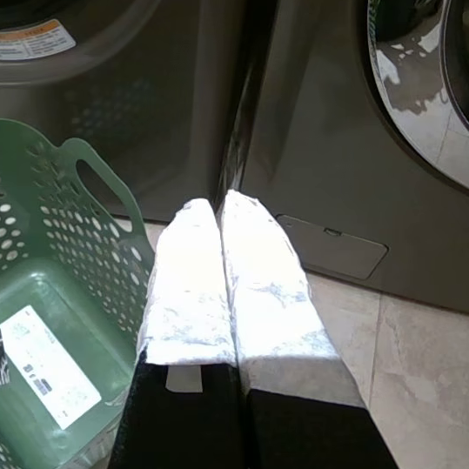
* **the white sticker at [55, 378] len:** 7.6 in
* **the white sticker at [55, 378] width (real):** 2.9 in
